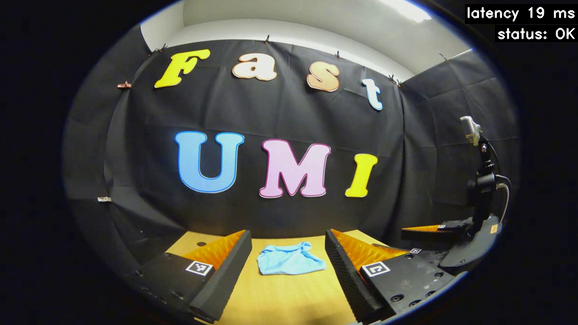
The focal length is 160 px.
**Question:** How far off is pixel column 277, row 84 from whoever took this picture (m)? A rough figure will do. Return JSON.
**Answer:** {"estimate_m": 0.76}

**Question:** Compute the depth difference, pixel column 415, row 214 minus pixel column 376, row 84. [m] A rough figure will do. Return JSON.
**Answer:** {"estimate_m": -0.21}

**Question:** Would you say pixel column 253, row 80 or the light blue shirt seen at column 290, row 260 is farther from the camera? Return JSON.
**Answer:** {"estimate": "pixel column 253, row 80"}

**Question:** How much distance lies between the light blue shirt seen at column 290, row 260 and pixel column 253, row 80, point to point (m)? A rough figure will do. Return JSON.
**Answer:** {"estimate_m": 1.05}

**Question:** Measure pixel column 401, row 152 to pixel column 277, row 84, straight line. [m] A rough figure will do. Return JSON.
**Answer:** {"estimate_m": 0.97}

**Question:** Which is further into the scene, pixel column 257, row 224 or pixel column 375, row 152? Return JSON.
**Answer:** {"estimate": "pixel column 375, row 152"}

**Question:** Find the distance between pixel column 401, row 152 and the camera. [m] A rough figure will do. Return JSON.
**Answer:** {"estimate_m": 0.90}

